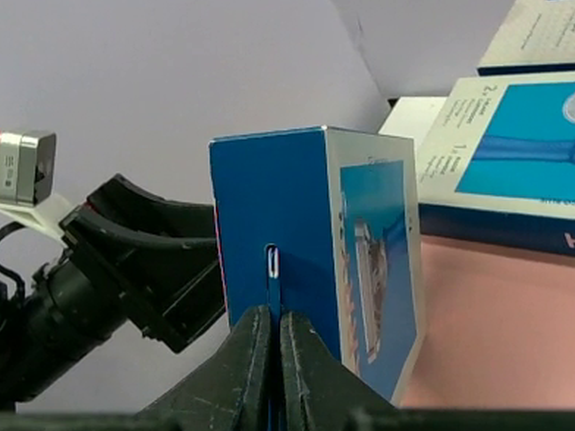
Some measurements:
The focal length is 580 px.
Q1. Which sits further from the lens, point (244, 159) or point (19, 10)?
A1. point (19, 10)

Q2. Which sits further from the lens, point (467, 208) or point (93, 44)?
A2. point (93, 44)

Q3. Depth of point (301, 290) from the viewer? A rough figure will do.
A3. approx. 15cm

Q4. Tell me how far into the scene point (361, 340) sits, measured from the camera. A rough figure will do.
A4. approx. 18cm

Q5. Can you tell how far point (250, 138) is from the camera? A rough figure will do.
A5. approx. 15cm

